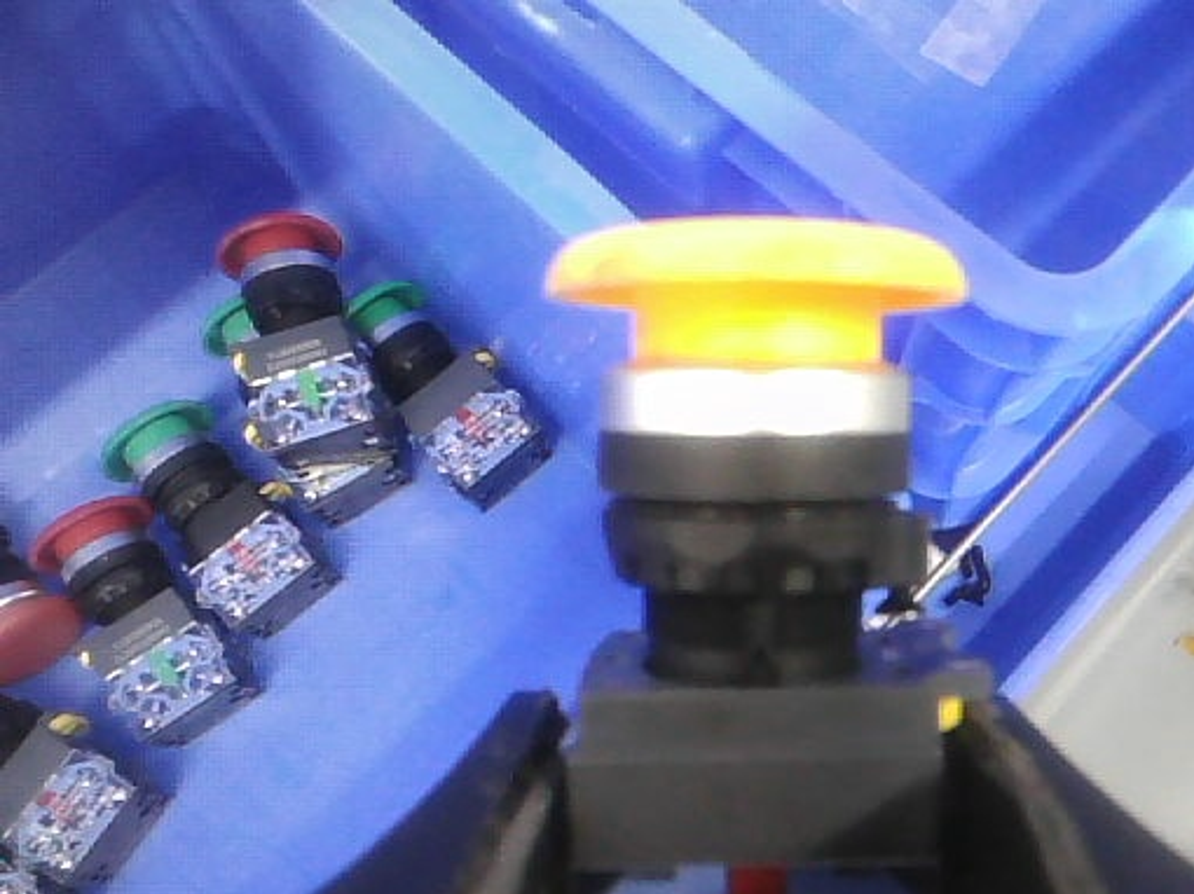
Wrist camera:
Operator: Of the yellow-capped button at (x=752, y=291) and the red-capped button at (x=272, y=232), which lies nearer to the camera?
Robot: the yellow-capped button
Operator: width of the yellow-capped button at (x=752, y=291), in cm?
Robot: 1.2 centimetres
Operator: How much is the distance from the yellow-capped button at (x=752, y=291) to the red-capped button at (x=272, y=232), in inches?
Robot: 12.5 inches
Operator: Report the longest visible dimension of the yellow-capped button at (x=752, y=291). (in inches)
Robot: 1.5 inches
